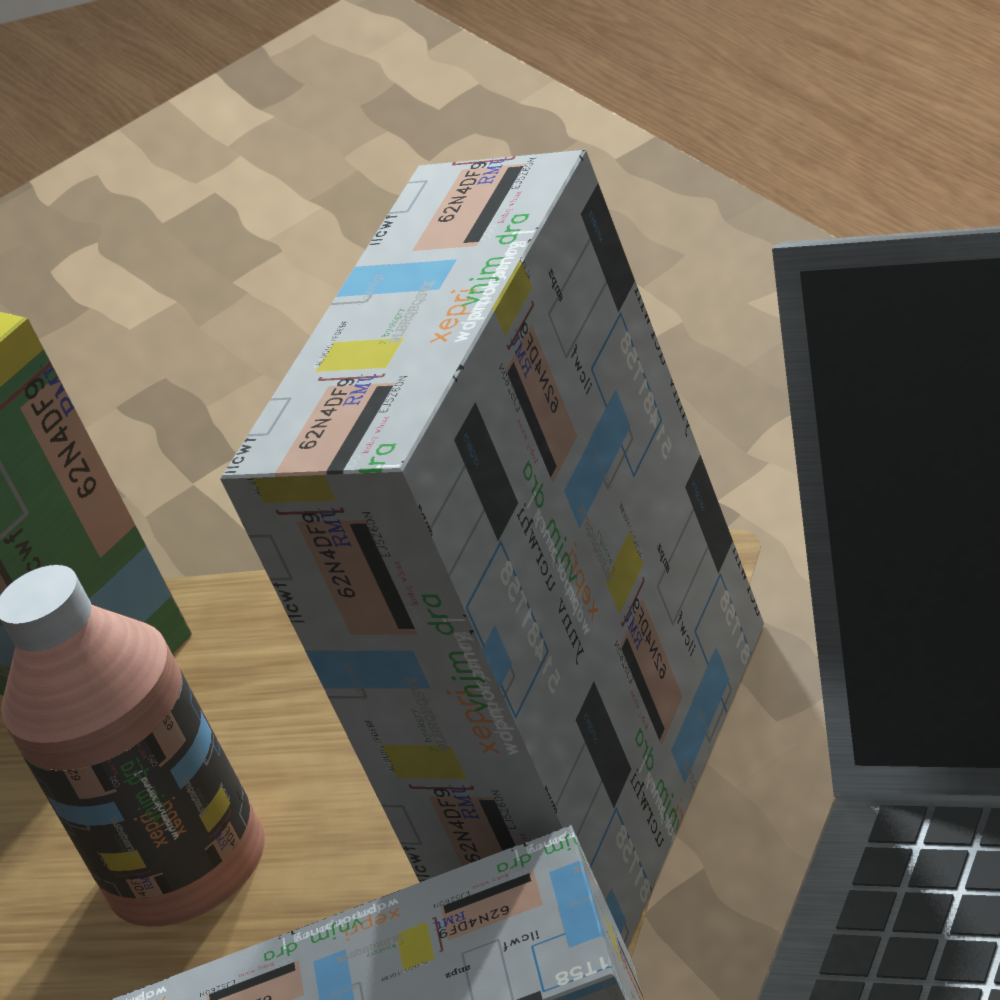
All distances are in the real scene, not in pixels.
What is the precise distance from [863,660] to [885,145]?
1794mm

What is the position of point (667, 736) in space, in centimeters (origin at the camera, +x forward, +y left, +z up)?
(103.1, -5.7, -8.1)

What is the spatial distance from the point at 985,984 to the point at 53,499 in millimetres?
426

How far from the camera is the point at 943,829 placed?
97.5 centimetres

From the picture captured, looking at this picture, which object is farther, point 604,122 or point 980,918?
point 604,122

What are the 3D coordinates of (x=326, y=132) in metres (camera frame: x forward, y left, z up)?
(1.533, 0.088, 0.186)

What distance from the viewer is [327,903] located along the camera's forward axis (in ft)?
3.504

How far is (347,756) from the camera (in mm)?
1129

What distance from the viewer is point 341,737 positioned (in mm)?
1140

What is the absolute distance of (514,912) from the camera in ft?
3.058

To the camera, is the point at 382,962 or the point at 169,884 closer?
the point at 382,962

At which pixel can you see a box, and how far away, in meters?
(503, 530), 0.931 meters

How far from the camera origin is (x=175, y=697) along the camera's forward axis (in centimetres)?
105.5

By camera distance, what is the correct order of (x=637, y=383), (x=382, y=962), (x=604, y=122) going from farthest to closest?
(x=604, y=122) > (x=637, y=383) > (x=382, y=962)

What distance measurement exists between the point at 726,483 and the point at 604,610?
0.672 ft

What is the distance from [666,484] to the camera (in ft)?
3.400

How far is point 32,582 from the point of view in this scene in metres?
1.044

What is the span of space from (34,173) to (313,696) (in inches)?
86.47
